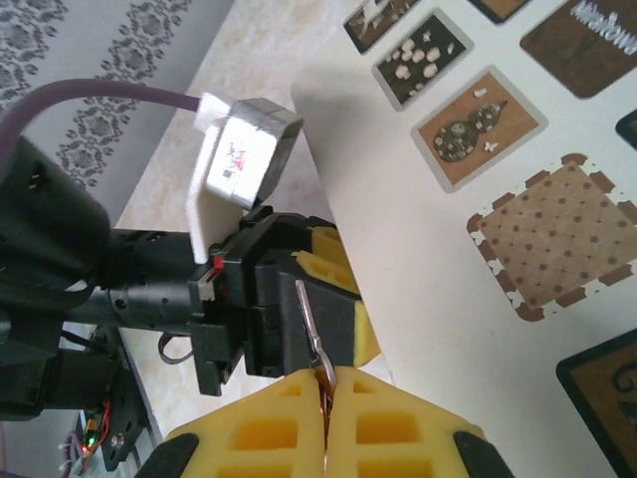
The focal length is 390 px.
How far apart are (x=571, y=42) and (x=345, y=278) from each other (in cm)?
12.0

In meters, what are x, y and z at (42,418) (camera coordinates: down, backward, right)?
(0.257, -0.567, -0.405)

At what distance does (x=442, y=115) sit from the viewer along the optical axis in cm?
15.4

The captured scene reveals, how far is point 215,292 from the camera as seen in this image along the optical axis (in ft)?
0.56

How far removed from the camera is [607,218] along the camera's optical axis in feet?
0.34

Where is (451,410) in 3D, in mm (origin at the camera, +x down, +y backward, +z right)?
(50, -116, 40)

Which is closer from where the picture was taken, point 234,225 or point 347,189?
point 347,189

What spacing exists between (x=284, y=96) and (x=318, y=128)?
22.3cm

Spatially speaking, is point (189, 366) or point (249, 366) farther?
point (189, 366)

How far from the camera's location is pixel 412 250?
145 mm

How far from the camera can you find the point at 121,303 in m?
0.20

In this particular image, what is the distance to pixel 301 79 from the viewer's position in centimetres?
23.3

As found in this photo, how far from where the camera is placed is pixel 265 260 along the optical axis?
0.575ft

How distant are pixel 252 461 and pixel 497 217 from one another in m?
0.10

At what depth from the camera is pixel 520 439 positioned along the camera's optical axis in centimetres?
10.2

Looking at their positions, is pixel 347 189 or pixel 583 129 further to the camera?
pixel 347 189

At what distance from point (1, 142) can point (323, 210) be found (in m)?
0.21

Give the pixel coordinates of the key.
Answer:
(312, 333)
